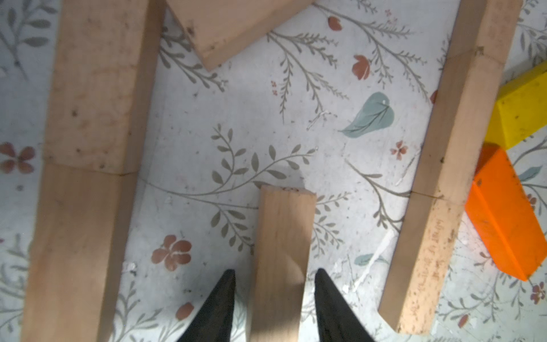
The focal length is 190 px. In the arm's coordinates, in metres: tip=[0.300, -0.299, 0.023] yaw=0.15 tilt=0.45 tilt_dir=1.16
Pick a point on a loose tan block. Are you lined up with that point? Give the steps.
Loose tan block: at (283, 237)
Spot straight below the gripper: (273, 278)
Gap right in the image ≈ 0.000 m
Gap up in the image ≈ 0.025 m
Image right, in the arm's axes = (cos(yaw), sin(yaw)) = (cos(0.15), sin(0.15)) = (0.989, 0.149)
Image up, in the arm's axes = (-sin(yaw), cos(yaw)) = (-0.149, 0.989)
Move = gap right * image right + gap up * image up = 0.000 * (0.989, 0.149) + 0.025 * (-0.149, 0.989) = (-0.004, 0.025) m
New position = tip + move = (0.300, -0.299) + (-0.004, 0.025) = (0.296, -0.274) m
Length of the move = sqrt((-0.004)^2 + 0.025^2) = 0.025 m
Lined up (within 0.02 m)? 0.025 >= 0.02, so no
